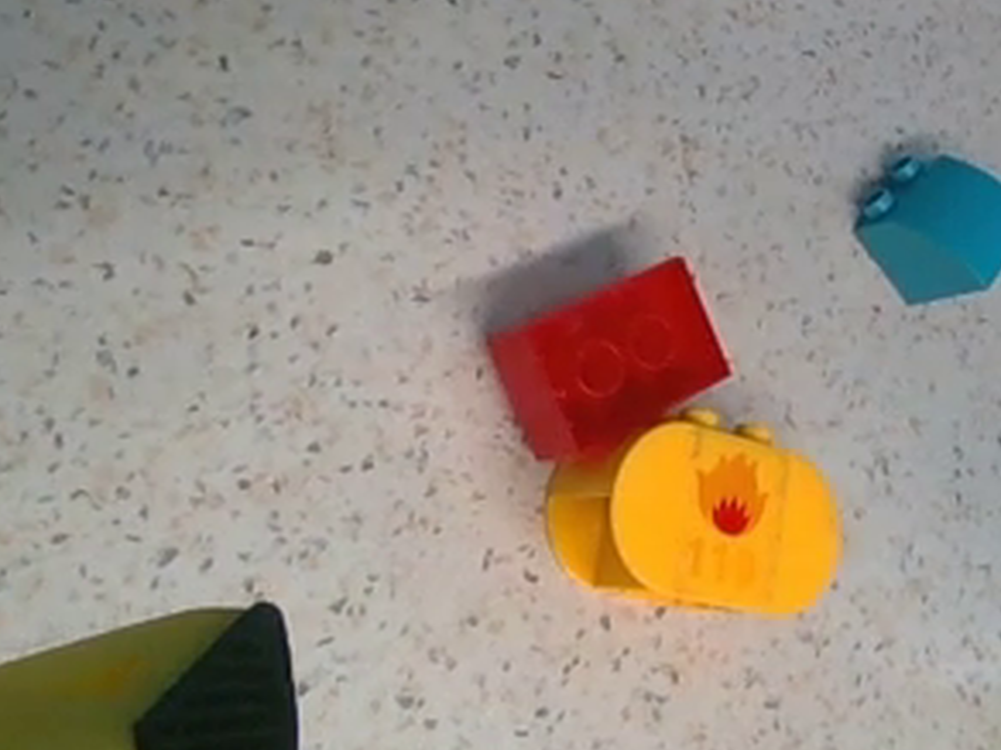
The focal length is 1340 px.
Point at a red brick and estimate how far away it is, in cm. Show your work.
Position in the image: (608, 354)
Opposite edges: (513, 411), (711, 325)
Apparent size = √((711 − 513)² + (411 − 325)²) = 216 px
True size ≈ 5.1 cm
Distance from the camera = focal length × true size / apparent size = 1340 × 5.1 / 216 = 31.6 cm
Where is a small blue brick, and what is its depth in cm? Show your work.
Position in the image: (944, 227)
Opposite edges: (896, 288), (976, 164)
Apparent size = √((976 − 896)² + (288 − 164)²) = 148 px
True size ≈ 4.2 cm
Distance from the camera = focal length × true size / apparent size = 1340 × 4.2 / 148 = 38.0 cm
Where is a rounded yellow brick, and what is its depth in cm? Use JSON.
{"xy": [718, 515], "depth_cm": 30.0}
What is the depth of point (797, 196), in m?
0.374
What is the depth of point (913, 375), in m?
0.383
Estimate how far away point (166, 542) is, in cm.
26.7
